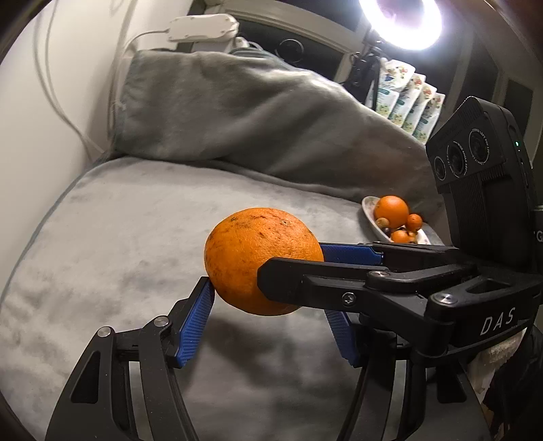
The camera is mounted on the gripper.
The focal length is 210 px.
> Looking at this photo, what's the depth of the grey plush cushion seen at column 118, row 237?
[A] 89 millimeters [B] 365 millimeters [C] 180 millimeters [D] 44 millimeters
C
> Find out if the crumpled grey blanket seen at column 244, row 115 is farther than 580 millimeters from the camera
[A] No [B] Yes
A
> Distance of the surface at column 105, row 177 from the lens?
[A] 127 millimeters [B] 237 millimeters [C] 441 millimeters
B
> Quick one: depth of the surface at column 194, row 83?
[A] 122 millimeters [B] 252 millimeters [C] 520 millimeters [D] 1072 millimeters
B
> Estimate, in the real 3D scene, the distance from the crumpled grey blanket seen at column 244, row 115 to the grey plush cushion seen at column 118, row 237.
[A] 94 millimeters [B] 152 millimeters [C] 245 millimeters [D] 58 millimeters
C
> What's the distance to the surface at column 201, row 312 from the camera position?
[A] 142 millimeters [B] 59 millimeters [C] 92 millimeters [D] 219 millimeters
C
> Please report the distance between the lens and the surface at column 261, row 201.
[A] 308 millimeters [B] 169 millimeters
A
